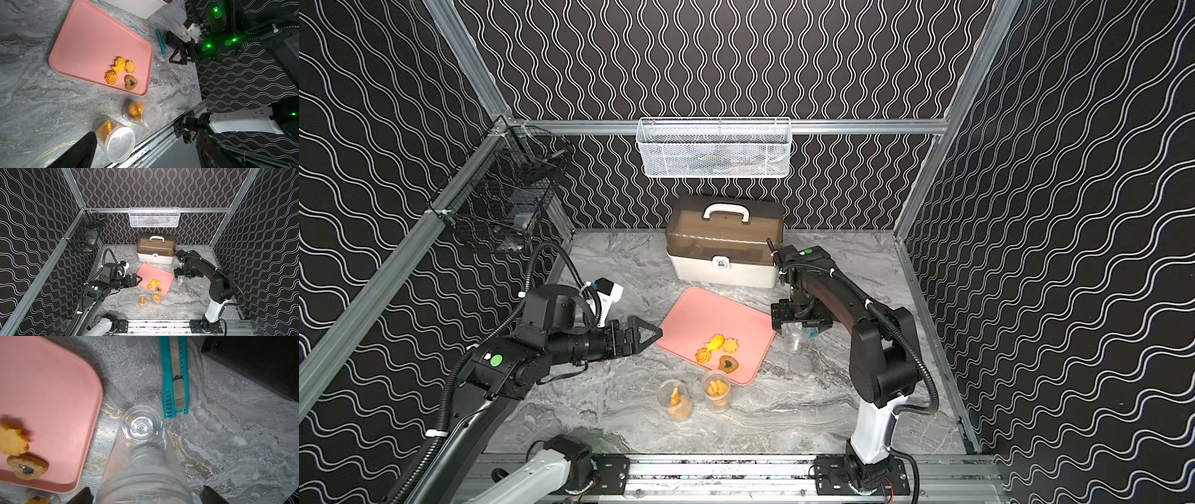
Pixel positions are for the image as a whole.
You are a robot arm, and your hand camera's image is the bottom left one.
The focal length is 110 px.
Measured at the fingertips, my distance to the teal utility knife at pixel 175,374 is 12 cm.
